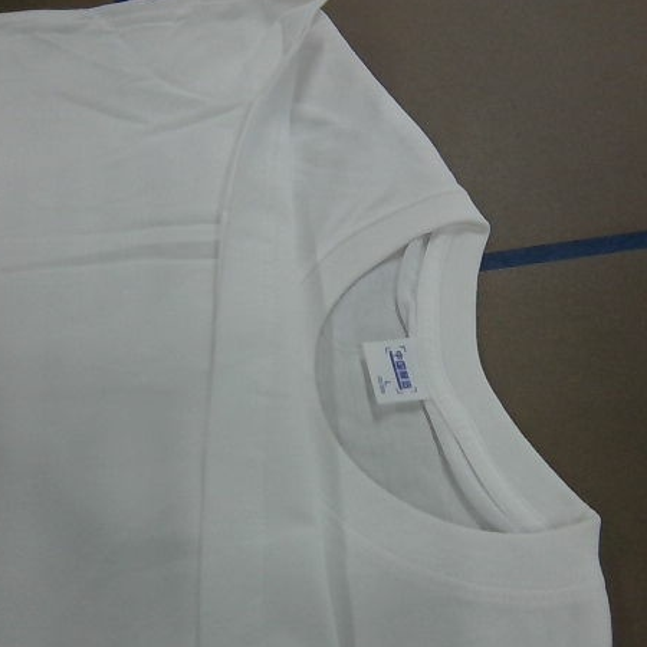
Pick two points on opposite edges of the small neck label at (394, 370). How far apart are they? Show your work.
Physical span ≈ 2.1 cm
Edge pixels: (368, 376), (415, 366)
Span in pixels = √((415 - 368)² + (376 - 366)²) = 48 px
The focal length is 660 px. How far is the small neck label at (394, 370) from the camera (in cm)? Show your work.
Depth = focal length × physical span / span in pixels = 660 × 2.1 / 48 = 28.9 cm
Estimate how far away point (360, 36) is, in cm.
40.0
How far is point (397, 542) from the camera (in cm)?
25.7
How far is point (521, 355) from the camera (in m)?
0.30
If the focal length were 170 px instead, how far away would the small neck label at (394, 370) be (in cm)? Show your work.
Depth = focal length × physical span / span in pixels = 170 × 2.1 / 48 = 7.4 cm
